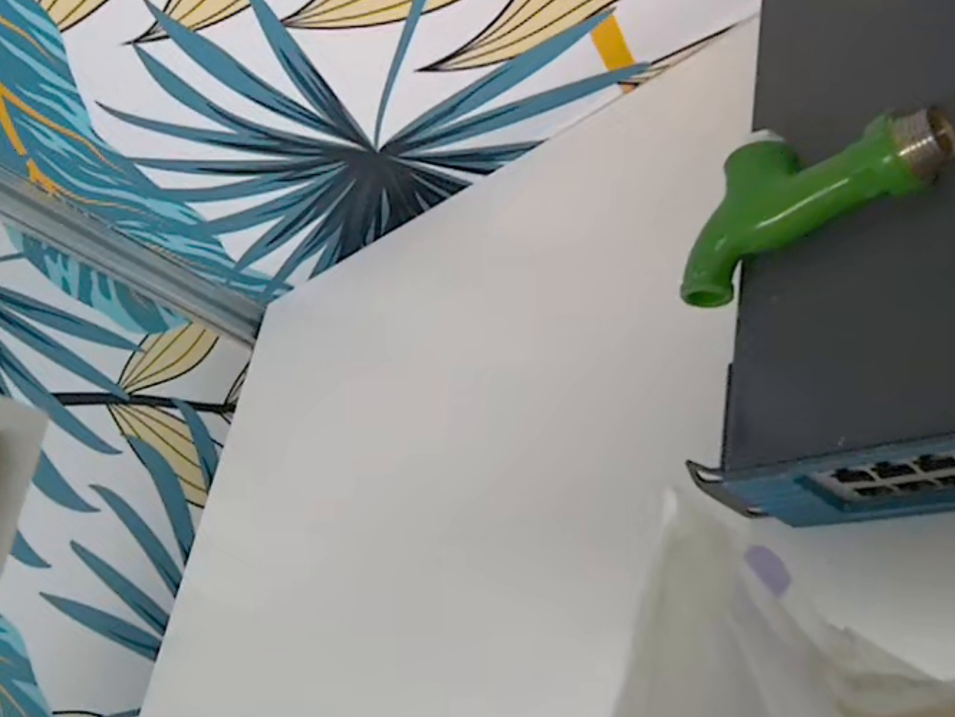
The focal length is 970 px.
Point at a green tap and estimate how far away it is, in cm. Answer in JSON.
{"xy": [781, 201], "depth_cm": 35.1}
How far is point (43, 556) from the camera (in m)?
0.836
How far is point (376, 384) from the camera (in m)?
0.688
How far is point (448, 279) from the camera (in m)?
0.663
